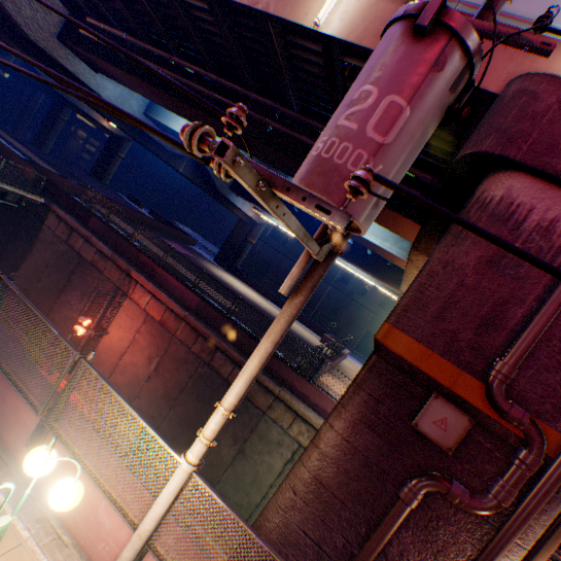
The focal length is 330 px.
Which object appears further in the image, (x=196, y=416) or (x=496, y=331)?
(x=196, y=416)

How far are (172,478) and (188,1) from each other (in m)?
11.6

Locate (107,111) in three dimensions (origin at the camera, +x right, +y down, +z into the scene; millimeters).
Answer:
(-1244, -1208, 2405)

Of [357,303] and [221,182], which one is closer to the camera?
[221,182]

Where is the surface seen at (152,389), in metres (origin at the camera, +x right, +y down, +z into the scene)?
(-6.59, 5.65, 16.69)

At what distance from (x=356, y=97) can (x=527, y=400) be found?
4.42 meters

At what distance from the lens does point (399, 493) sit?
14.7 ft

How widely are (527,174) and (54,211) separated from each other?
77.2 feet

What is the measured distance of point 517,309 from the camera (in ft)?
15.0

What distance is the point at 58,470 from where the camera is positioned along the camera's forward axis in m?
4.82

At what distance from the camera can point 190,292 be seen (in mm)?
16966

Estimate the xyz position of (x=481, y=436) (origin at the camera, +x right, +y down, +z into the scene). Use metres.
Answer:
(2.79, 2.18, 4.52)

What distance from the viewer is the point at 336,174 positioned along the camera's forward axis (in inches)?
101

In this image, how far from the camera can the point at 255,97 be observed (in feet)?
35.7

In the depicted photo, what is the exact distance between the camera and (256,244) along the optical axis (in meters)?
52.2

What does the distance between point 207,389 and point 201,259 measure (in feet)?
72.9

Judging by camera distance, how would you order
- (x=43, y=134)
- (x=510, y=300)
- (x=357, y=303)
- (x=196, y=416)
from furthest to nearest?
(x=43, y=134)
(x=357, y=303)
(x=196, y=416)
(x=510, y=300)

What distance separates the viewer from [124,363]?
1745 centimetres

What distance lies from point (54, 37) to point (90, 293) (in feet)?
39.9

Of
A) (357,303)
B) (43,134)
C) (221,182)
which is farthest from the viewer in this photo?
(43,134)

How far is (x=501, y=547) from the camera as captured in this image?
400 centimetres

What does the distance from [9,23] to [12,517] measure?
764 inches

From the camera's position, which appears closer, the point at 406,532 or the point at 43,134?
the point at 406,532
